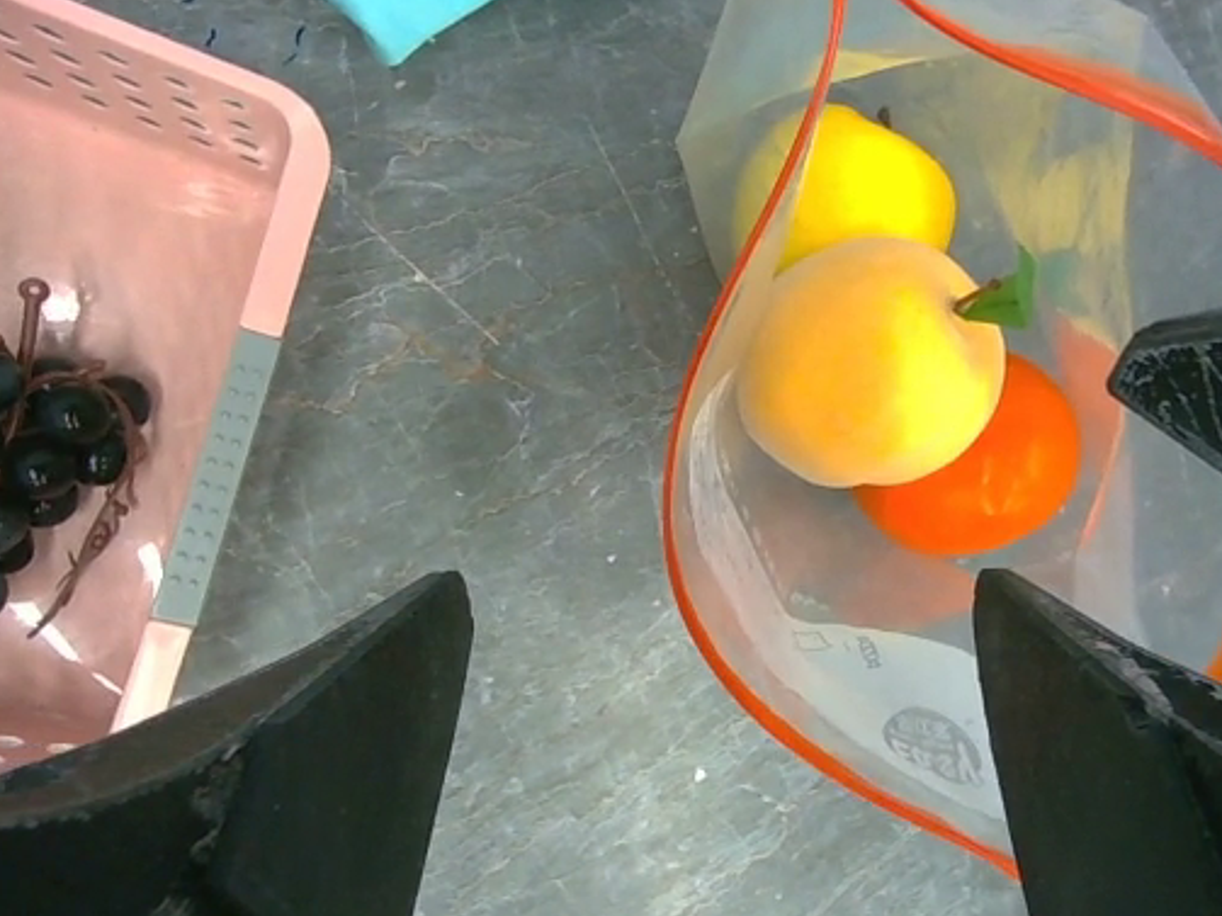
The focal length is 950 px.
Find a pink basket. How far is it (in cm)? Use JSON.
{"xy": [125, 168], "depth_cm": 30.6}
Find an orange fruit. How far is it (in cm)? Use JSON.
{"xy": [985, 501], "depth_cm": 34.3}
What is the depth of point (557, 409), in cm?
36.0
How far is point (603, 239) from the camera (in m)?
0.36
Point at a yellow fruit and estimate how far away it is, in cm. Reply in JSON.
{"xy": [866, 385], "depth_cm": 26.7}
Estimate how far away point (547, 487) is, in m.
0.36
